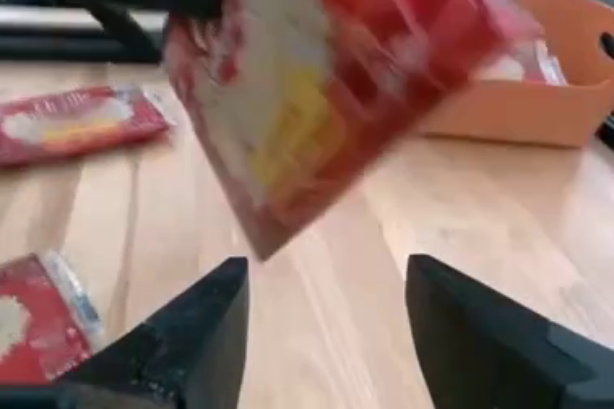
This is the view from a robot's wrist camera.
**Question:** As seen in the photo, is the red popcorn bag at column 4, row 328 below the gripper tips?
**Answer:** Yes.

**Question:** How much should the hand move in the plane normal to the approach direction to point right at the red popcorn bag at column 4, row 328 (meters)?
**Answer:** Go 0.158 m to the left and 0.116 m down.

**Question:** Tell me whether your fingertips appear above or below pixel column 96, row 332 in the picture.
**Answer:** The fingertips appear above pixel column 96, row 332 in the picture.

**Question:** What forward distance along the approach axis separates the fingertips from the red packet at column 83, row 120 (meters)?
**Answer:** Approximately 0.354 m.

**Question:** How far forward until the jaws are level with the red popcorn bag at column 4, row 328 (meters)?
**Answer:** Around 0.142 m to go.

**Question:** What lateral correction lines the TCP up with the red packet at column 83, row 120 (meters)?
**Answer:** Probably 0.180 m to the left.

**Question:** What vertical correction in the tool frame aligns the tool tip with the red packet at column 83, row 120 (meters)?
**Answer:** For the arm to point straight at the red packet at column 83, row 120, its up/down shift in the gripper's own frame is 0.052 m down.

